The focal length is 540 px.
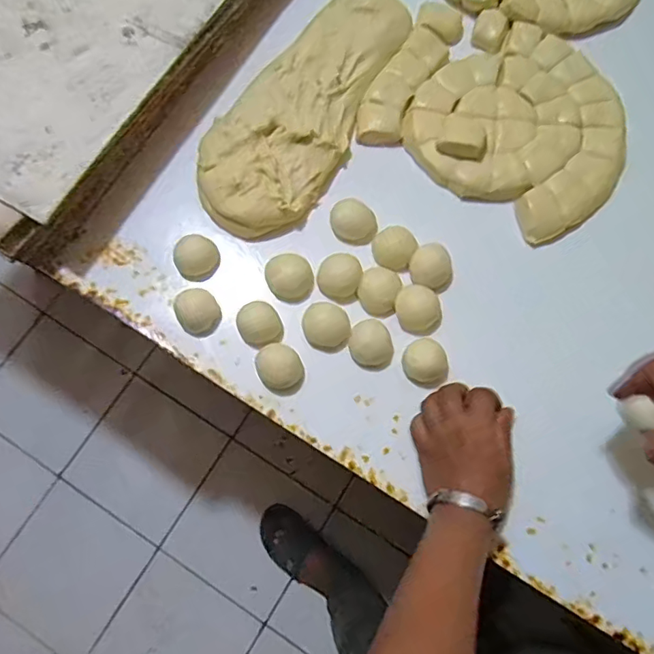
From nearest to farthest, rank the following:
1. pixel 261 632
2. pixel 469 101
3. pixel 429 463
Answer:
pixel 429 463, pixel 469 101, pixel 261 632

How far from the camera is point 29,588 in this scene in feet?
4.218

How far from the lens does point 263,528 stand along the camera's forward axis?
51.30 inches

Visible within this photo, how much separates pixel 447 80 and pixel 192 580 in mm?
1201

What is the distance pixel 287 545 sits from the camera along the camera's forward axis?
1.288 m

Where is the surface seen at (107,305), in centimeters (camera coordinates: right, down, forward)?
(-24.6, -2.4, 60.3)

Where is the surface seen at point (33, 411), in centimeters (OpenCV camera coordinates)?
(-76.9, 22.1, 141.3)

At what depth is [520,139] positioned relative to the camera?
0.648m

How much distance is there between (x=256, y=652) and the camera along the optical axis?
4.110 ft

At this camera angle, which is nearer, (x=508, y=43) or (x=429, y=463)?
(x=429, y=463)

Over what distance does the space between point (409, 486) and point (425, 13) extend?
23.45 inches

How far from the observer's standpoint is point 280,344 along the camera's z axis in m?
0.582

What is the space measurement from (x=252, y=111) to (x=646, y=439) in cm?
52.9

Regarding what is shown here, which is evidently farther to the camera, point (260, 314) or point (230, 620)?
point (230, 620)

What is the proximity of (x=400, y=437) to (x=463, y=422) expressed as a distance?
7.3 centimetres

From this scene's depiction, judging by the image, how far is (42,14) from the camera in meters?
0.616

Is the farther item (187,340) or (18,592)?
(18,592)

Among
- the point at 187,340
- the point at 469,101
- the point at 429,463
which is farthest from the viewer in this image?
the point at 469,101

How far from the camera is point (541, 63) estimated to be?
0.670 meters

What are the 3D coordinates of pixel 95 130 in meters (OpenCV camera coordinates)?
(-0.248, -0.211, 0.577)

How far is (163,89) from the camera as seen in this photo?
2.018 ft

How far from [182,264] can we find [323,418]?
0.756 feet

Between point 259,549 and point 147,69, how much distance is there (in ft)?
3.520
